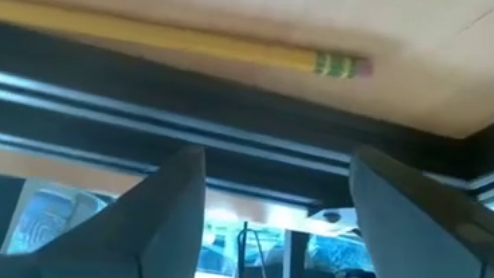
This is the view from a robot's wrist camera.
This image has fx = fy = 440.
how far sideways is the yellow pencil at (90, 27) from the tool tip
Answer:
Just about 0.055 meters to the left.
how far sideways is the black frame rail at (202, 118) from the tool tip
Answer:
Just about 0.020 meters to the left.
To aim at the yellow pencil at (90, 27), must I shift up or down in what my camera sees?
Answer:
Needs to go up.
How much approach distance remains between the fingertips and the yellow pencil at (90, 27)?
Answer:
Estimated 0.044 meters.
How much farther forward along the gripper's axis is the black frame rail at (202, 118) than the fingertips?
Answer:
I'd say 0.054 meters.
